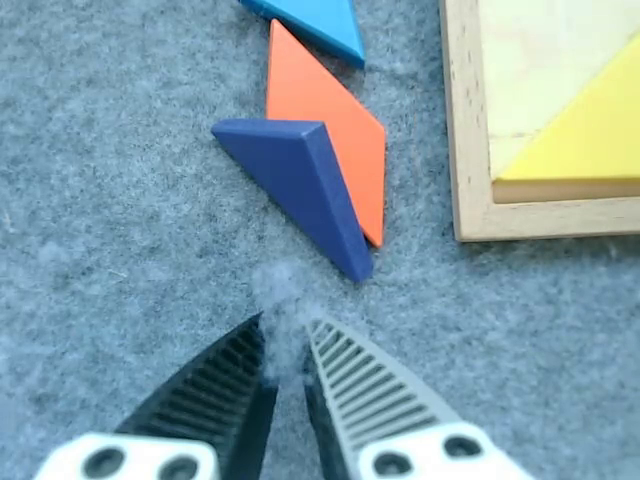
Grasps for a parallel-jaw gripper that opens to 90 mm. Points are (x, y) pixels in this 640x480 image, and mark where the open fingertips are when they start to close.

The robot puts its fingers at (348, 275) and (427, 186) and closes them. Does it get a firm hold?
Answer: No

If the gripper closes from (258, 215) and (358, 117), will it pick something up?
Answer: Yes

